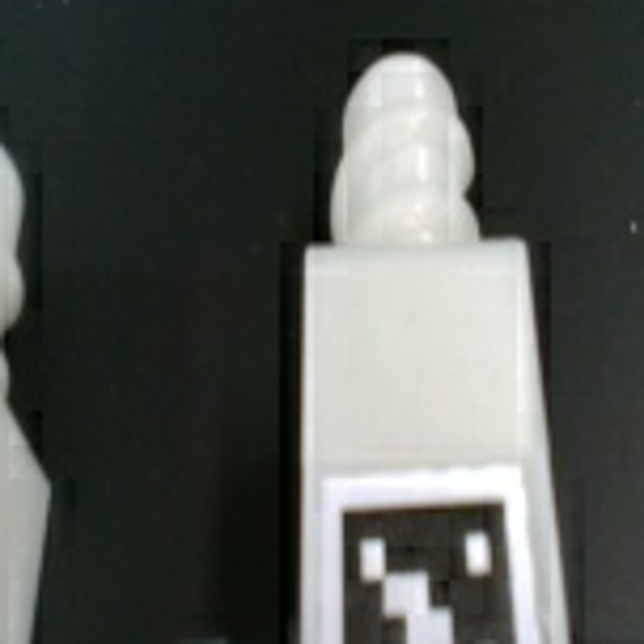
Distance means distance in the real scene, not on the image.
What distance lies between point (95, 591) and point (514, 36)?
103 millimetres

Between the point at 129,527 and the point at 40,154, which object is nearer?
the point at 129,527

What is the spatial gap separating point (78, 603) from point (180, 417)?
0.023m

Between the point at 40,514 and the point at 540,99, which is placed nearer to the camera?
the point at 40,514

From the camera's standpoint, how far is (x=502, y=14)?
0.477 ft

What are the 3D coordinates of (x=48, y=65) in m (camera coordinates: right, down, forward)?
(-0.056, -0.030, 0.146)

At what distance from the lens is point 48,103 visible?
0.142m

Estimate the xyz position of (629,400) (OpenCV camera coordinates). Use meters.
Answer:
(0.054, 0.008, 0.114)

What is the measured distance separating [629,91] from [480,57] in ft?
0.103

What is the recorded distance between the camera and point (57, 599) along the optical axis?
0.359 feet

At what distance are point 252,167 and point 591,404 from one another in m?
0.069

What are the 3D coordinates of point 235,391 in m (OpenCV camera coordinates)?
(-0.015, 0.007, 0.119)

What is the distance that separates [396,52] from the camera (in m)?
0.143

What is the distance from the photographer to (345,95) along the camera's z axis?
140 millimetres

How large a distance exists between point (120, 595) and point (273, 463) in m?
0.026

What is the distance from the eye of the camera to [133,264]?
0.422 feet

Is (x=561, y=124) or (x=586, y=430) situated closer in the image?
(x=586, y=430)

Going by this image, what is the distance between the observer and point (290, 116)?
139 mm

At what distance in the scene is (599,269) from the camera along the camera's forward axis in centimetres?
12.3

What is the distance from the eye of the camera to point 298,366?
12.0 centimetres
